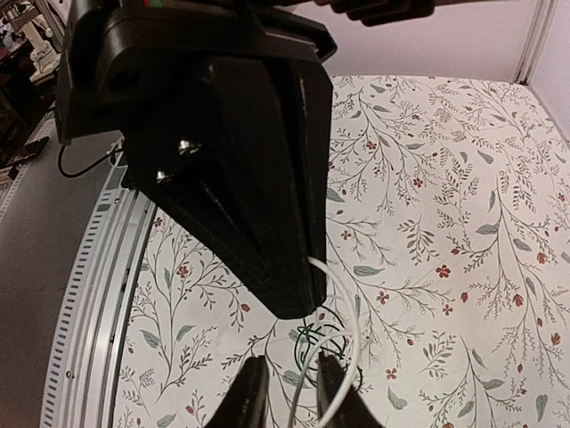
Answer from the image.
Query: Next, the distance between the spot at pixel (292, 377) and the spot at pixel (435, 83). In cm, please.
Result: About 54.3 cm, straight-line.
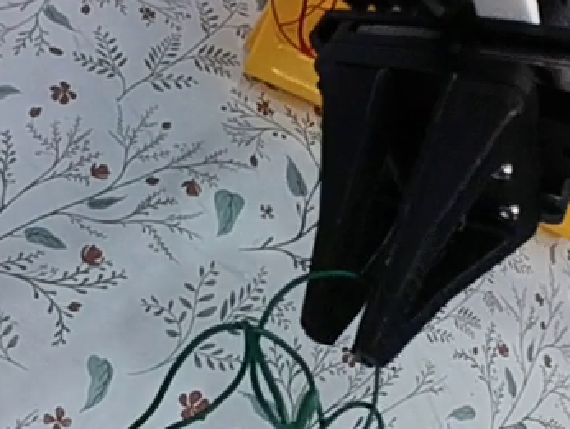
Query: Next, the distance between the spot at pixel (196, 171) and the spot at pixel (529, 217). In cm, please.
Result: About 21.7 cm, straight-line.
